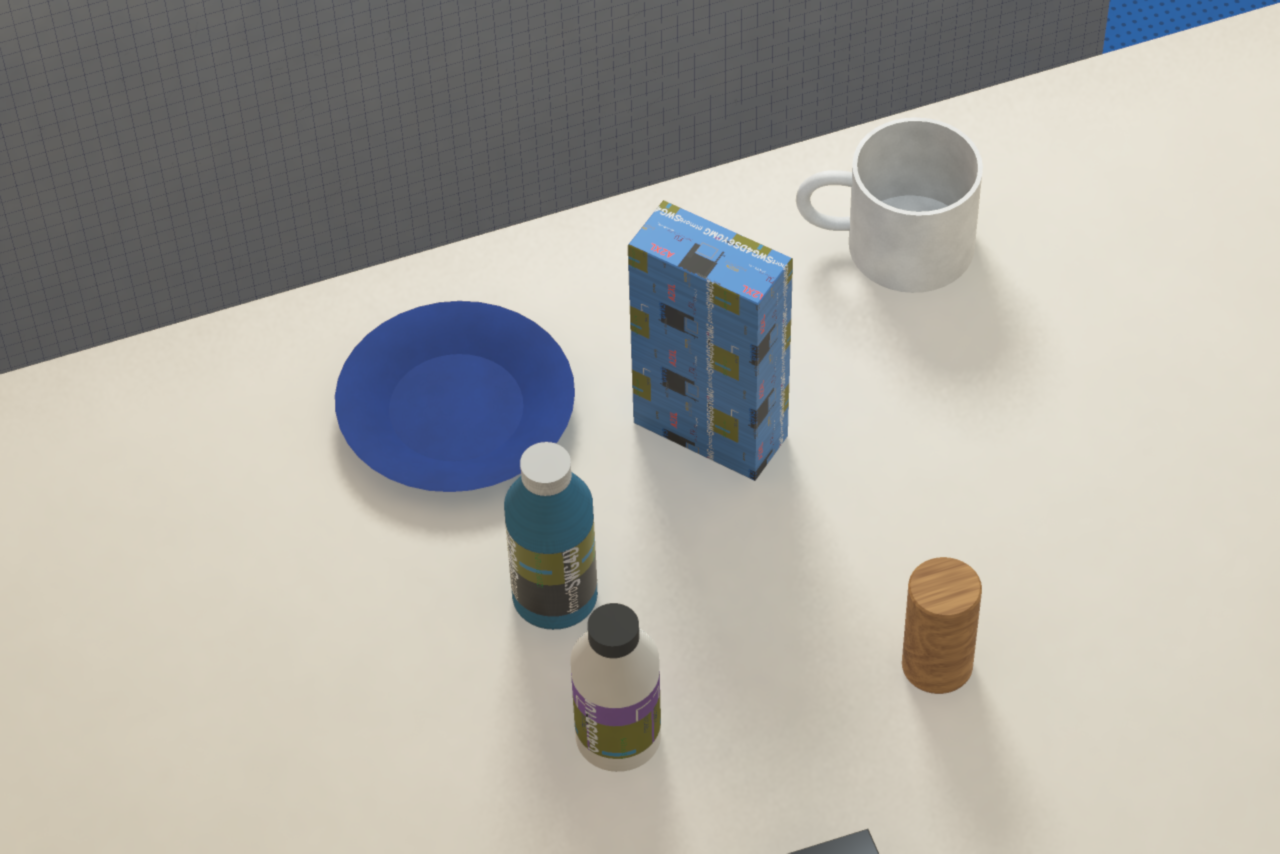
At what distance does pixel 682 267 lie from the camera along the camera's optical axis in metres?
1.957

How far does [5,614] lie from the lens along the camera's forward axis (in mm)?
2034

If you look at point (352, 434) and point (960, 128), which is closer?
point (352, 434)

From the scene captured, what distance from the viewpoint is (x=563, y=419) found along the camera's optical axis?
2096 millimetres

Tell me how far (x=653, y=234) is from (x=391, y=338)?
0.815 feet

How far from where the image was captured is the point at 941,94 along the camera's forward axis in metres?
2.695

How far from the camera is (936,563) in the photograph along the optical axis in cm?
193.9

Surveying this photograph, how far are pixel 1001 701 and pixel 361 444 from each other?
1.452ft

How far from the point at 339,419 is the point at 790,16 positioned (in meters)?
0.637

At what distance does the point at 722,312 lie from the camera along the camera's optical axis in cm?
196.6

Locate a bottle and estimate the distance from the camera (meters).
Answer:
[551, 540], 1.942 meters

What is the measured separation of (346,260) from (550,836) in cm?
78.0

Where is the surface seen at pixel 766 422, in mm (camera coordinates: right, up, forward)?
(80, 3, 2052)

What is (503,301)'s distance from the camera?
7.145ft

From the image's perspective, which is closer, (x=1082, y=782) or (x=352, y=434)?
(x=1082, y=782)

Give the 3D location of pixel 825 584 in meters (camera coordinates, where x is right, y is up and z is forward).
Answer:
(0.116, -0.099, 2.036)

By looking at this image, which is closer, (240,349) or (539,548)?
(539,548)

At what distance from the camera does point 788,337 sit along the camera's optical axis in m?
2.018
